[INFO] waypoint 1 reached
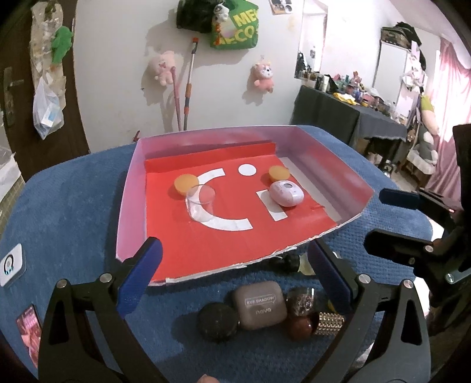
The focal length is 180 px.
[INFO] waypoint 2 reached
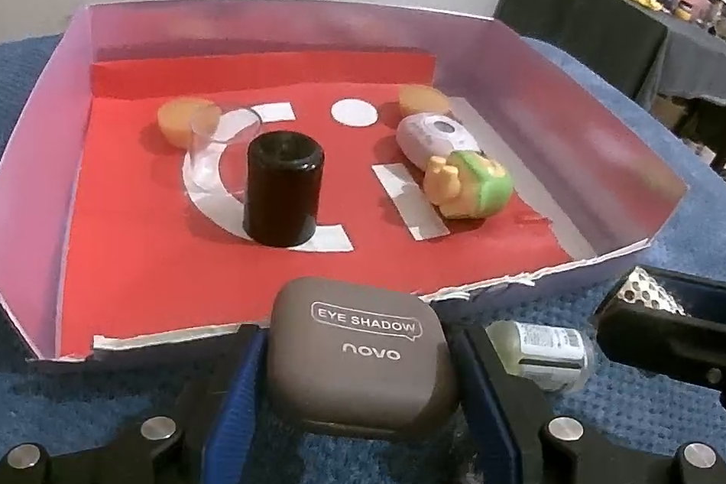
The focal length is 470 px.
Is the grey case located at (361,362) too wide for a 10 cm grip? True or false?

false

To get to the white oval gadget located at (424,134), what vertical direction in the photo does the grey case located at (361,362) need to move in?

up

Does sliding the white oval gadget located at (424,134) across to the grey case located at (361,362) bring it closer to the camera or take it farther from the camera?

closer

